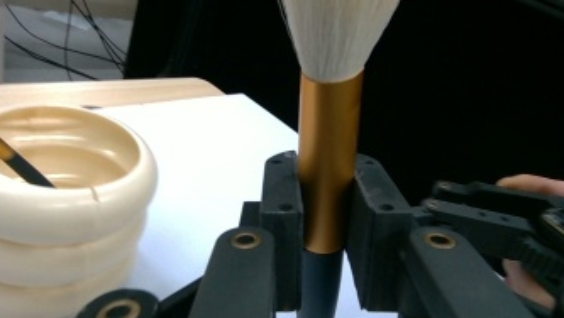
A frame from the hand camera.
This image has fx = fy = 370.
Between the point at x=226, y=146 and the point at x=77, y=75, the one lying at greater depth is the point at x=77, y=75.
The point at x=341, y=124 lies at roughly 3.3 in from the camera.
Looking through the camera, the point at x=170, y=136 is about 17.0 in away.
